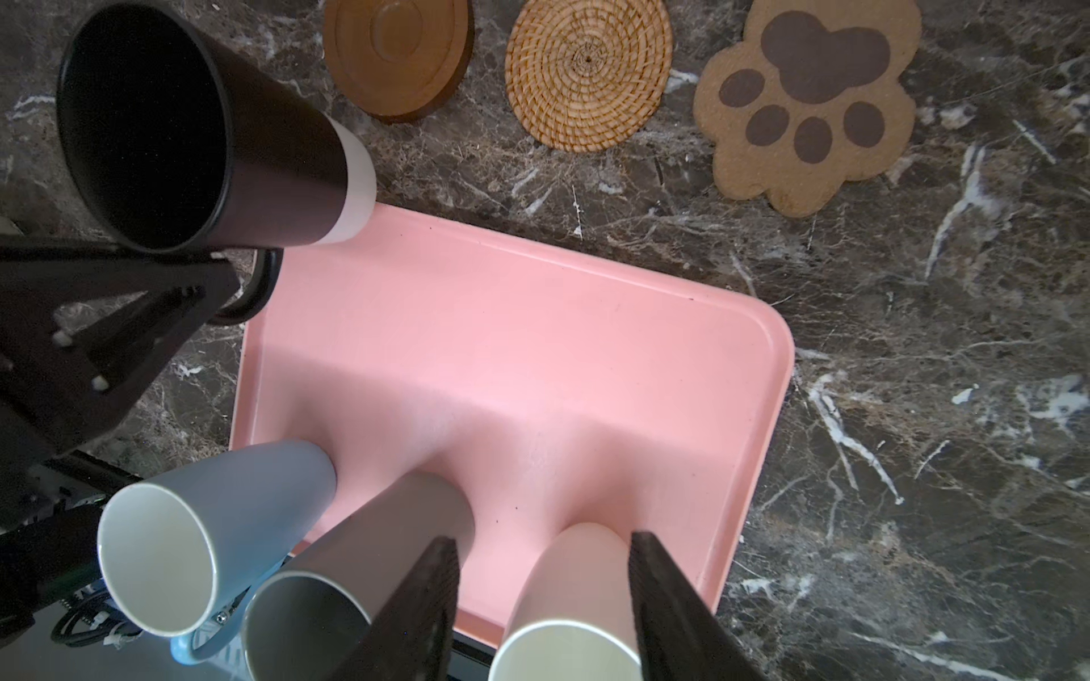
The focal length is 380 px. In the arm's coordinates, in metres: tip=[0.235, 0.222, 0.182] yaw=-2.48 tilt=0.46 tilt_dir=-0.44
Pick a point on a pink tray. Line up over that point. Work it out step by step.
Pink tray: at (577, 381)
Where the gripper would land: (596, 402)
Error right in the image ≈ -0.012 m
Error up in the image ≈ 0.013 m
Image right, in the arm's axes = (cos(yaw), sin(yaw)) = (cos(-2.48), sin(-2.48)) = (-0.789, -0.614)
Image up, in the arm's axes = (-sin(yaw), cos(yaw)) = (0.614, -0.789)
Move = error right × image right + error up × image up = -0.012 × (-0.789, -0.614) + 0.013 × (0.614, -0.789) = (0.017, -0.003) m
Goal = tip + move = (0.235, 0.222) + (0.017, -0.003) = (0.252, 0.219) m
Length of the move = √(0.017² + (-0.003)²) = 0.017 m
Already lined up (within 0.02 m)? 0.017 < 0.02, so yes
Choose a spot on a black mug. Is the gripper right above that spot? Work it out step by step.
Black mug: at (206, 162)
Where the gripper would land: (596, 402)
Error right in the image ≈ -0.200 m
Error up in the image ≈ 0.134 m
Image right, in the arm's axes = (cos(yaw), sin(yaw)) = (cos(-2.48), sin(-2.48)) = (-0.789, -0.614)
Image up, in the arm's axes = (-sin(yaw), cos(yaw)) = (0.614, -0.789)
Move = error right × image right + error up × image up = -0.200 × (-0.789, -0.614) + 0.134 × (0.614, -0.789) = (0.240, 0.017) m
Goal = tip + move = (0.235, 0.222) + (0.240, 0.017) = (0.475, 0.239) m
Length of the move = √(0.240² + 0.017²) = 0.241 m
Lined up (within 0.02 m)? 0.241 ≥ 0.02, so no
